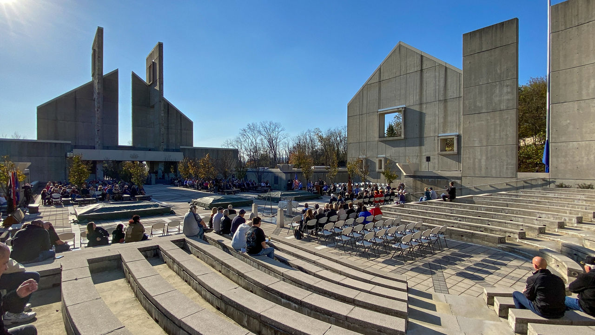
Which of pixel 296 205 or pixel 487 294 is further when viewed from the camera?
pixel 296 205

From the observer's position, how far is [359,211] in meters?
11.4

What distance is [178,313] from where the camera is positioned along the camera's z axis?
363cm

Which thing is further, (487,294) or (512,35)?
(512,35)

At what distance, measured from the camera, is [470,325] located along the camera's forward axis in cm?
430

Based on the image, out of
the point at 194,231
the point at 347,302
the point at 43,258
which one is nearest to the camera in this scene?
the point at 347,302

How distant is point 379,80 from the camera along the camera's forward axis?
3041cm

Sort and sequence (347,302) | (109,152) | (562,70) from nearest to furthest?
1. (347,302)
2. (562,70)
3. (109,152)

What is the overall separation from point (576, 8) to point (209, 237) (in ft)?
65.0

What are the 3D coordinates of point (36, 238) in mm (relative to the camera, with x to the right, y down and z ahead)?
(-5068, 1385, 5703)

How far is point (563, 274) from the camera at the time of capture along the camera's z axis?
6.59 metres

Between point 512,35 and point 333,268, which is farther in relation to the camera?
point 512,35

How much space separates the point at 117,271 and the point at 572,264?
9.58m

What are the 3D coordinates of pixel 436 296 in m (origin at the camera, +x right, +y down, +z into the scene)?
(2.63, 2.45, 5.57)

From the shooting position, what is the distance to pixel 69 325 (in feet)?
11.8

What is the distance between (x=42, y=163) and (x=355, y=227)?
4299 centimetres

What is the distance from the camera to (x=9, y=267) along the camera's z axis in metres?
4.03

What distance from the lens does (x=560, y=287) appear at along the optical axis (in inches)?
156

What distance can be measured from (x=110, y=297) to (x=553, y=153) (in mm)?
19093

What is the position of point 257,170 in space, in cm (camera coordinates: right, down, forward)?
(-459, 30, 3391)

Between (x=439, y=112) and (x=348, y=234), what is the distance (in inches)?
826

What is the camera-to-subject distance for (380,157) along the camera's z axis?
30078 millimetres

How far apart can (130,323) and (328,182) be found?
2851 centimetres
